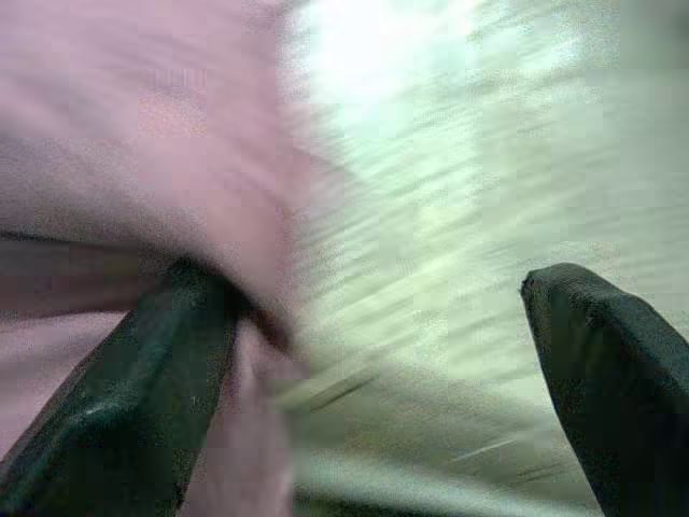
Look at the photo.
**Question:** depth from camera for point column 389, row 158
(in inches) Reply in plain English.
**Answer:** The z-distance from the camera to point column 389, row 158 is 9.7 in.

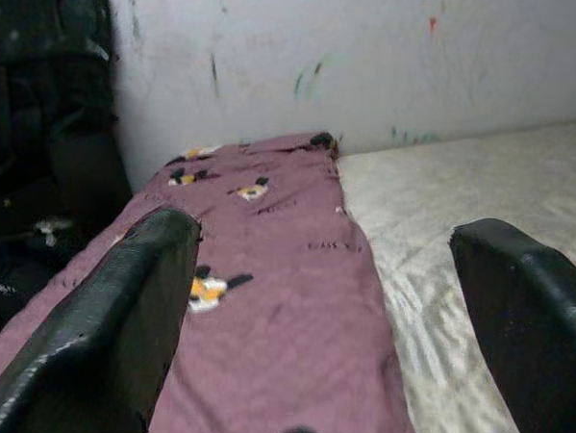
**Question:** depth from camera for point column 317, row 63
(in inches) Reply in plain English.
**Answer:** The z-distance from the camera to point column 317, row 63 is 51.1 in.

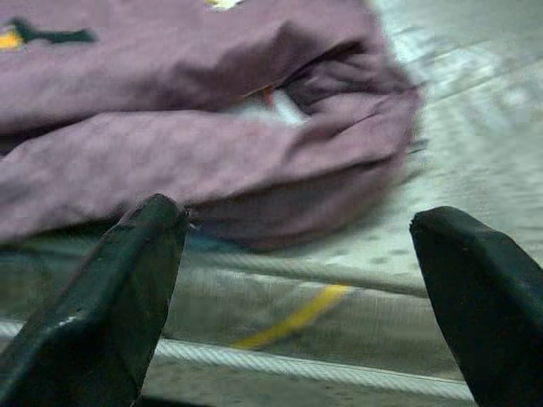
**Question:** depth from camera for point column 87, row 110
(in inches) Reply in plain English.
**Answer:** The z-distance from the camera to point column 87, row 110 is 8.6 in.

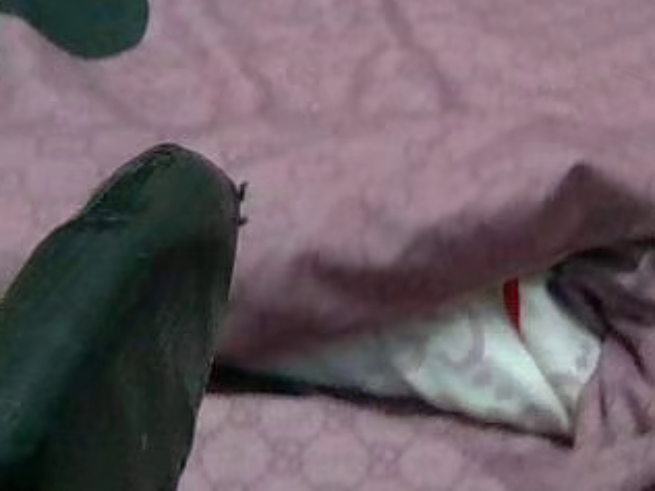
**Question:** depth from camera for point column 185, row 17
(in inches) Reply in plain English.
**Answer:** The z-distance from the camera to point column 185, row 17 is 16.8 in.

